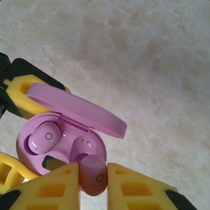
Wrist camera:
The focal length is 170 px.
Question: What is the depth value of the pink-purple charging case seen at (27, 151)?
Answer: approximately 10.5 cm

Question: Quick one: depth of the spot at (89, 146)?
Answer: approximately 11.1 cm

Question: The spot at (207, 162) or the spot at (170, 71), farther from camera?
Answer: the spot at (170, 71)

Question: How do the spot at (55, 64) and the spot at (97, 147) compare, which is closer to the camera?
Answer: the spot at (97, 147)

Question: Find the distance between the spot at (47, 58) and the camera.
Answer: approximately 46.2 cm

